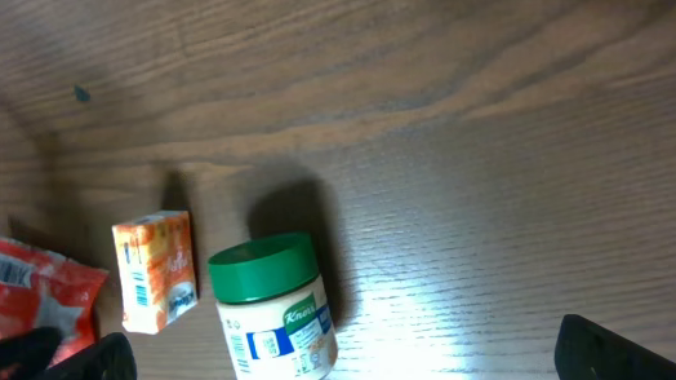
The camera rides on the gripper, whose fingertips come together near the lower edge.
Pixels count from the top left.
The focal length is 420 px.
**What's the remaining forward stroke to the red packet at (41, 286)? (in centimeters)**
About 21 cm.

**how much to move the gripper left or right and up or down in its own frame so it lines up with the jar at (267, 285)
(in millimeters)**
Move 37 mm left and 63 mm down.

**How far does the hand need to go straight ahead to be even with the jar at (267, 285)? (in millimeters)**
The jar at (267, 285) is 120 mm ahead.

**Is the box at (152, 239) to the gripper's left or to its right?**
Left, no doubt.

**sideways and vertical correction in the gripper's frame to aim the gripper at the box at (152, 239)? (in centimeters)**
Go 12 cm left and 6 cm down.

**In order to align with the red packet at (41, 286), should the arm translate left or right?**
It's left for the red packet at (41, 286).

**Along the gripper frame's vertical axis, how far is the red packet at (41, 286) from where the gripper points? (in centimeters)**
Go 13 cm down.

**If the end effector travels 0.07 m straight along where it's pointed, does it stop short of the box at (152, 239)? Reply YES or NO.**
YES

